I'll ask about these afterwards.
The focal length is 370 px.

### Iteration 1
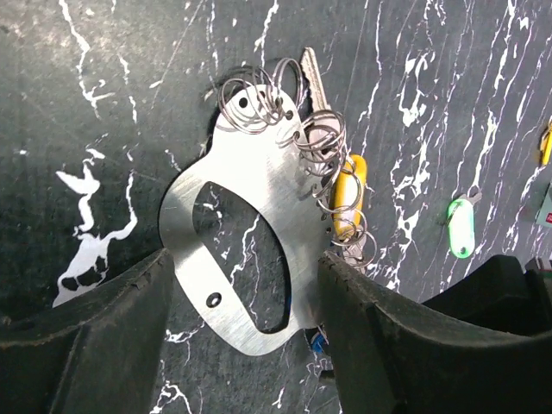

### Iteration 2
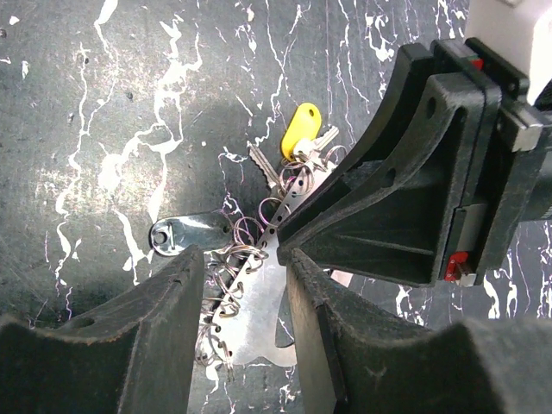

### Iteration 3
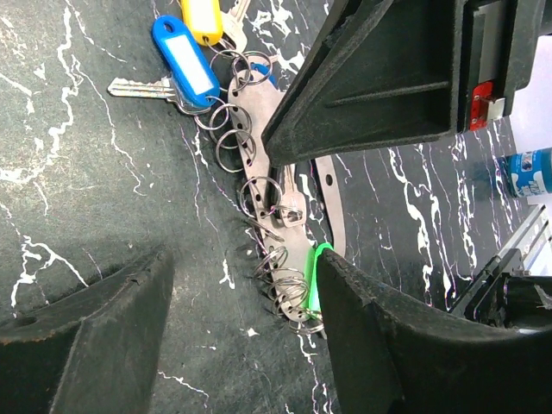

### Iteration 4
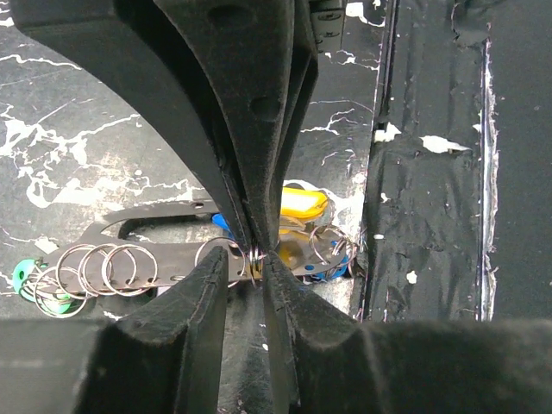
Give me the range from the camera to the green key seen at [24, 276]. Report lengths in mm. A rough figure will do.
Approximately 212 millimeters.
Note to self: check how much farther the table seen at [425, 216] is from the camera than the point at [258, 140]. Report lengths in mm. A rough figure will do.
Approximately 132 millimeters.
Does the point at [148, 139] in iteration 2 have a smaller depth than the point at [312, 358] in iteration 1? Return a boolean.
True
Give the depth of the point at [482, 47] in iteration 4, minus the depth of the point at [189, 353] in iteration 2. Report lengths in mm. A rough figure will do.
160 millimeters.
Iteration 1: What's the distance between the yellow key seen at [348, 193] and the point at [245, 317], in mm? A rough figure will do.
Approximately 86 millimeters.
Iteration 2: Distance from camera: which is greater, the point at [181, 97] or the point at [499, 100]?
The point at [181, 97].
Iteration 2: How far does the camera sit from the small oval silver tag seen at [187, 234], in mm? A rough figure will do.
Approximately 212 millimeters.
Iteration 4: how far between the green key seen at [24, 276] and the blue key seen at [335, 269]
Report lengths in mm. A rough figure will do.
Approximately 182 millimeters.
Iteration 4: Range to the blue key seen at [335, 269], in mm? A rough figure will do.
Approximately 194 millimeters.
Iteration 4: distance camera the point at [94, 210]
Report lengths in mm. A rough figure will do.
Approximately 229 millimeters.
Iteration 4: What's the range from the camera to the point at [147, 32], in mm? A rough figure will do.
Approximately 69 millimeters.
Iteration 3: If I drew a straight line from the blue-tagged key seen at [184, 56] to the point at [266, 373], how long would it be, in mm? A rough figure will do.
Approximately 173 millimeters.
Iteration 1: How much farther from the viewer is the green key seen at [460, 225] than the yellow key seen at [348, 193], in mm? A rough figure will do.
Approximately 100 millimeters.
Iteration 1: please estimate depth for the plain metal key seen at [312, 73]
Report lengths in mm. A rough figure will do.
Approximately 169 millimeters.
